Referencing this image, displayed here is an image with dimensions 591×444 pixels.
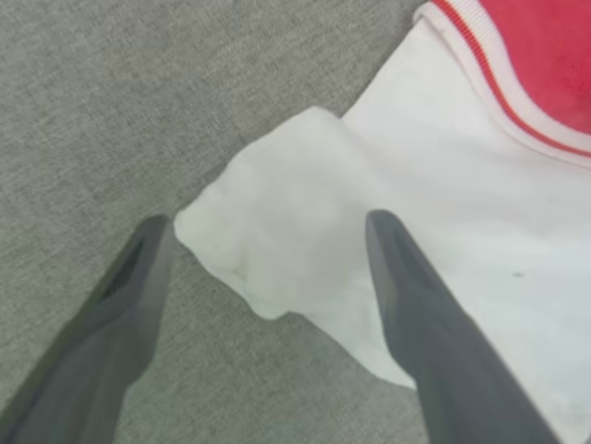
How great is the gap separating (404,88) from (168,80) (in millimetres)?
70

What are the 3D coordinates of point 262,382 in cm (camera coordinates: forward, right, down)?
(13.9, -0.9, 4.5)

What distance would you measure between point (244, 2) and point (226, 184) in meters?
0.06

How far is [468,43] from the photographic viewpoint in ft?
0.47

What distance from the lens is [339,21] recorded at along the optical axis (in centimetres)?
14.6

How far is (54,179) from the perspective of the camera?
13.1 centimetres

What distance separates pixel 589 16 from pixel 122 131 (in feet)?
0.49

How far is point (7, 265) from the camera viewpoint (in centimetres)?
12.9

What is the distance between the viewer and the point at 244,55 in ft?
0.46

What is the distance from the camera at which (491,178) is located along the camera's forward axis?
0.14 metres

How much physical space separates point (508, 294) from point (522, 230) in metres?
0.02

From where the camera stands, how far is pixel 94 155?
0.13 metres

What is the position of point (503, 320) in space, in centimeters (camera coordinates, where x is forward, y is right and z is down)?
(13.2, 5.6, 2.6)

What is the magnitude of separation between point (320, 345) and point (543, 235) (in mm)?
67

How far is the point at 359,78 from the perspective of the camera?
0.478 feet

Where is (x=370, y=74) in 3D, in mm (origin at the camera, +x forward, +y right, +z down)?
(146, 23, -45)

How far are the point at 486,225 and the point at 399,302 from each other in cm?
5.9

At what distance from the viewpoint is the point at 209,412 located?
136mm
